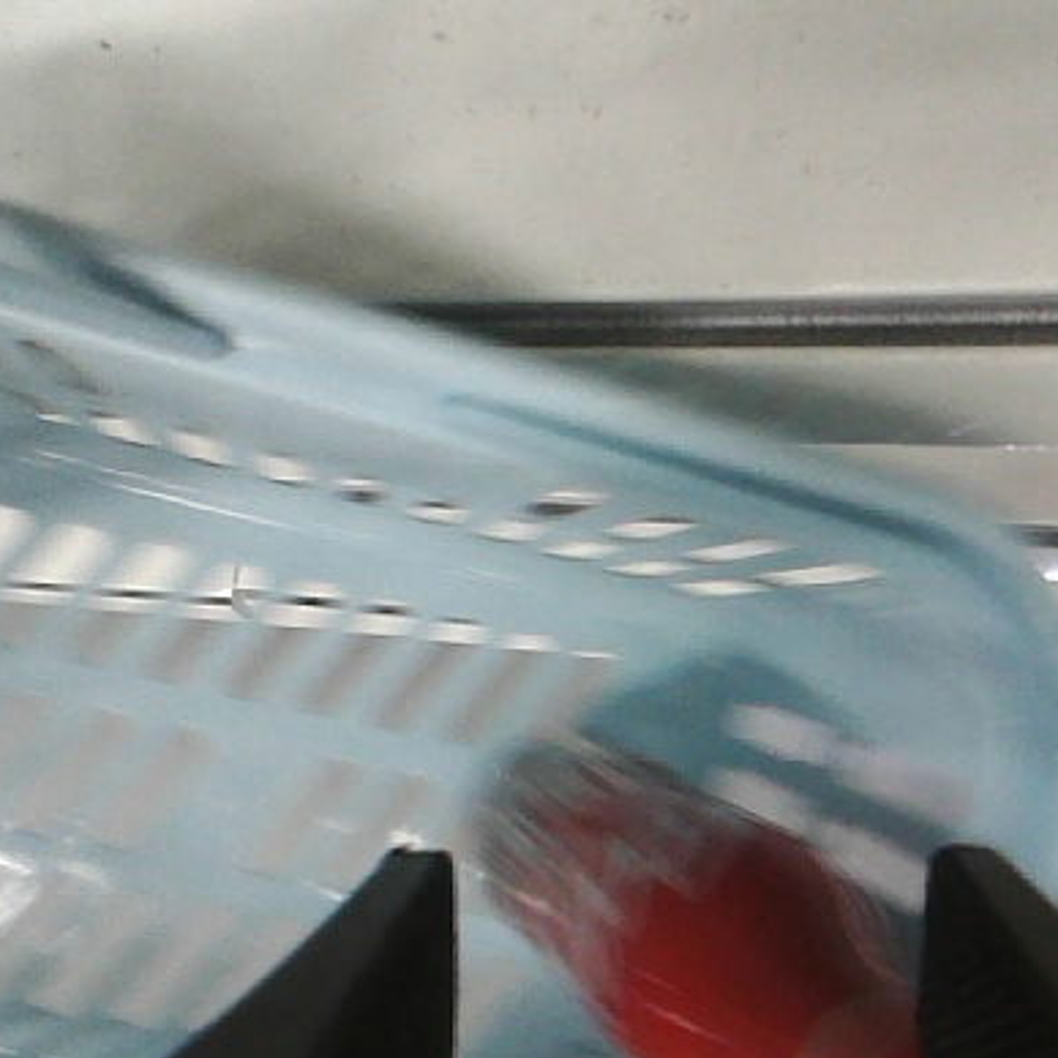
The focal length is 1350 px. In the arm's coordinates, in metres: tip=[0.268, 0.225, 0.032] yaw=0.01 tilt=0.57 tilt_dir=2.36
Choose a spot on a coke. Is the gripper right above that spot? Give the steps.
Coke: at (729, 983)
Going straight down, the gripper lands at: (966, 801)
Gap right in the picture ≈ -0.032 m
Gap up in the picture ≈ -0.028 m
Picture right, in the arm's axes = (cos(yaw), sin(yaw)) = (cos(0.01), sin(0.01)) = (1.000, 0.010)
Picture up, in the arm's axes = (-sin(yaw), cos(yaw)) = (-0.010, 1.000)
Move = gap right · picture right + gap up · picture up = -0.032 · (1.000, 0.010) + (-0.028) · (-0.010, 1.000) = (-0.032, -0.028) m
New position = tip + move = (0.268, 0.225) + (-0.032, -0.028) = (0.236, 0.197) m
Distance to move = √((-0.032)² + (-0.028)²) = 0.043 m
Lined up (within 0.02 m)? 0.043 ≥ 0.02, so no
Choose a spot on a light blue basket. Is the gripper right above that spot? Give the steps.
Light blue basket: at (145, 628)
Going straight down, the gripper lands at: (966, 801)
Gap right in the picture ≈ -0.210 m
Gap up in the picture ≈ 0.028 m
Picture right, in the arm's axes = (cos(yaw), sin(yaw)) = (cos(0.01), sin(0.01)) = (1.000, 0.010)
Picture up, in the arm's axes = (-sin(yaw), cos(yaw)) = (-0.010, 1.000)
Move = gap right · picture right + gap up · picture up = -0.210 · (1.000, 0.010) + 0.028 · (-0.010, 1.000) = (-0.210, 0.026) m
New position = tip + move = (0.268, 0.225) + (-0.210, 0.026) = (0.058, 0.251) m
Distance to move = √((-0.210)² + 0.026²) = 0.212 m
Lined up (within 0.02 m)? 0.212 ≥ 0.02, so no
